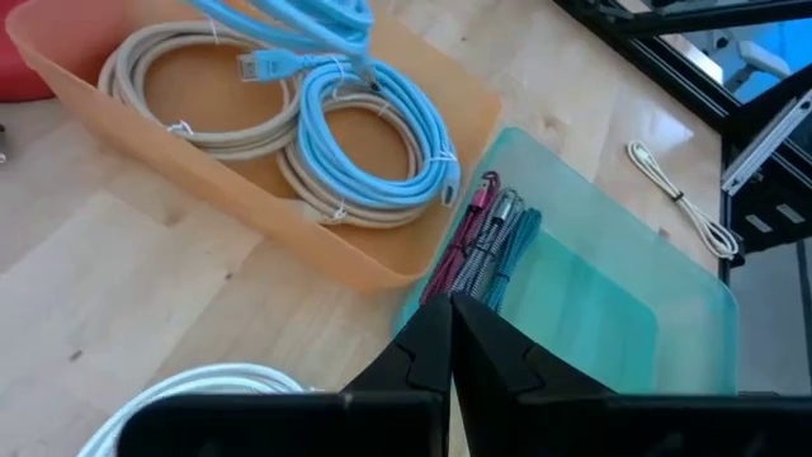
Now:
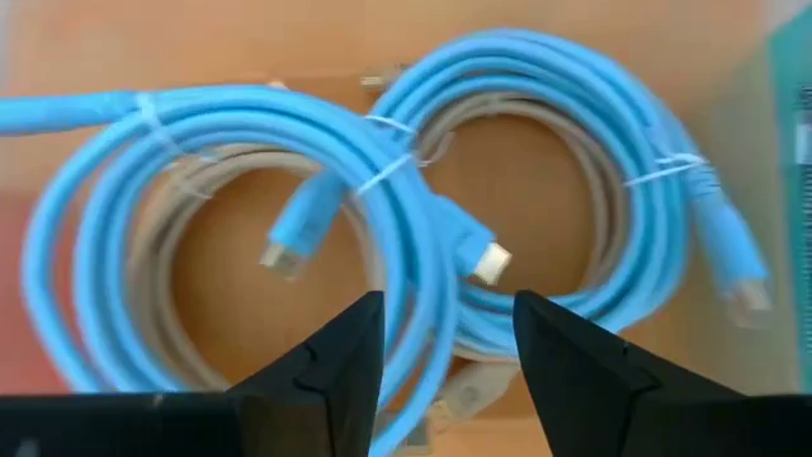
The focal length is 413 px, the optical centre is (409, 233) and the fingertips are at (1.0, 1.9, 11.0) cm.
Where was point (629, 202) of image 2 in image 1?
[423, 166]
